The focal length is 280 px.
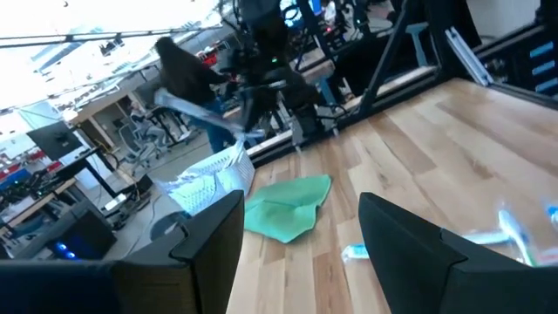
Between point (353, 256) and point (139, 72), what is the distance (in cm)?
550.8

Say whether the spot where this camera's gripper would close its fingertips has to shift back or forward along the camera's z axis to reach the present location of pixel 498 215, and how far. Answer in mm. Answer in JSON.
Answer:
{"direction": "forward", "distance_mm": 206}

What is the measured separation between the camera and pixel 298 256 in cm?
41.8

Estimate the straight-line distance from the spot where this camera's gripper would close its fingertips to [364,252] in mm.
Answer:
278

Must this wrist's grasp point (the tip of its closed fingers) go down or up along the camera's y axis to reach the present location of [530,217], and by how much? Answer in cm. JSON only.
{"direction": "down", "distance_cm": 4.3}

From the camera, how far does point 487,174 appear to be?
0.374 meters

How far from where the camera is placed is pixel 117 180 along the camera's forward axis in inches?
158.67

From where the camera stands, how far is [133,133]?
4.950 m

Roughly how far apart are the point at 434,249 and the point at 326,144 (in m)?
0.644

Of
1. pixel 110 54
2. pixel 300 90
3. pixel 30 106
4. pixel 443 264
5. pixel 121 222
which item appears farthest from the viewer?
pixel 110 54

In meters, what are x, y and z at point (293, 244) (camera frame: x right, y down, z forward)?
(0.020, 0.135, 0.446)

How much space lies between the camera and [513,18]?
3000mm

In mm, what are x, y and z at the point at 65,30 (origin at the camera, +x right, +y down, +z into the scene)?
(-2840, -1696, 3689)

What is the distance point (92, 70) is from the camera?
4.555 m

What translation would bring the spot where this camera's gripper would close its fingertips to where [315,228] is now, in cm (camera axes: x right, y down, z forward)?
(4.6, 9.2, 34.5)

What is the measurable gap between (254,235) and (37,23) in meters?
4.532

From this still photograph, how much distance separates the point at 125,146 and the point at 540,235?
5.482 meters

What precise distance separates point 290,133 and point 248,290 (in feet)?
1.719

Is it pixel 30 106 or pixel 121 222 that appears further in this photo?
pixel 30 106

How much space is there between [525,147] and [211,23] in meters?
5.451

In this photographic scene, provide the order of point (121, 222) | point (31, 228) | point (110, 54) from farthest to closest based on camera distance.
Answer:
1. point (110, 54)
2. point (121, 222)
3. point (31, 228)

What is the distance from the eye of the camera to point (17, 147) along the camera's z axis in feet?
12.028

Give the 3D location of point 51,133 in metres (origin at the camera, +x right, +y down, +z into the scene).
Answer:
(-2.701, -0.299, 3.295)

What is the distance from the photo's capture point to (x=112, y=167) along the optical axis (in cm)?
416.5

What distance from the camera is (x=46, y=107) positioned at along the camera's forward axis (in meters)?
4.206

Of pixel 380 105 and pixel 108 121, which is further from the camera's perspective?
pixel 108 121

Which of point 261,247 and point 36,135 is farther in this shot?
point 36,135
